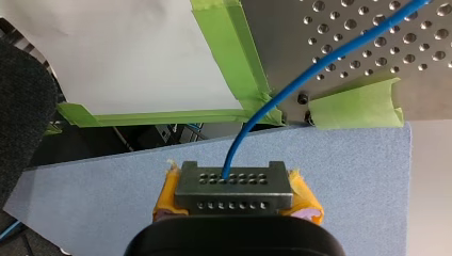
Question: Which side edge, right or left, would the green tape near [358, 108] leave the frame through if it took the shortest horizontal path out?
Answer: Right.

Question: If air were blown at the green tape from the outside inward toward the photo's middle, which way would the green tape be pushed, right or left?
Answer: Left.

